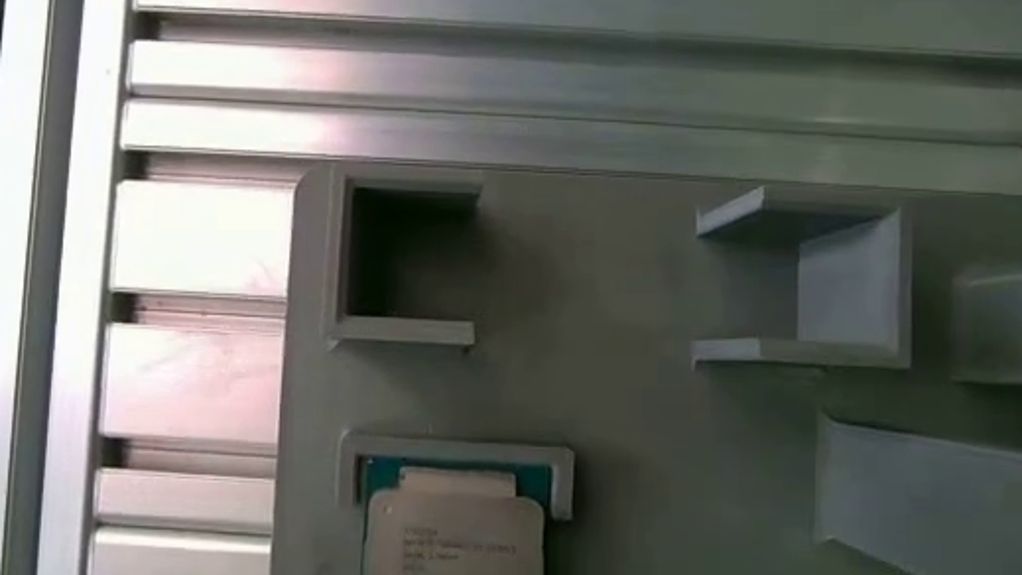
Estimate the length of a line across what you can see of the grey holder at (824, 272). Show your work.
Physical size ≈ 3.5 cm
Edges: (800, 362), (805, 201)
Apparent size = √((805 − 800)² + (362 − 201)²) = 161 px
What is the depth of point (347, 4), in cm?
21.9
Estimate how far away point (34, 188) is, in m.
0.217
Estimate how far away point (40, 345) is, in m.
0.217
